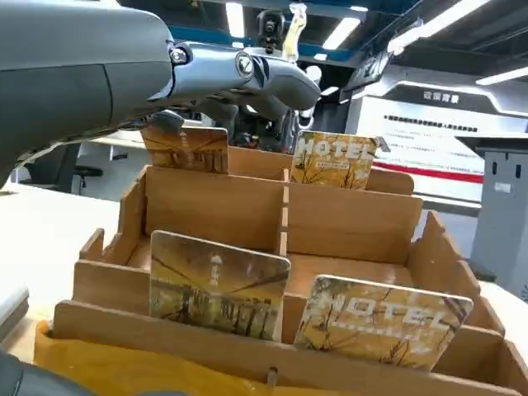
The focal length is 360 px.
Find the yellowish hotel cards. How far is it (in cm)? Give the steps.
Location: (219, 285)
Opposite edges: (150, 272), (282, 300)
Size in the image = √((282 - 150)² + (300 - 272)²) = 135 px
Physical size ≈ 5.1 cm
Distance = focal length · physical size / size in the image = 360 · 5.1 / 135 = 13.6 cm
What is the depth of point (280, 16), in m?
2.10
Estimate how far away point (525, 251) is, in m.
1.10
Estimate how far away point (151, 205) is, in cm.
24.5
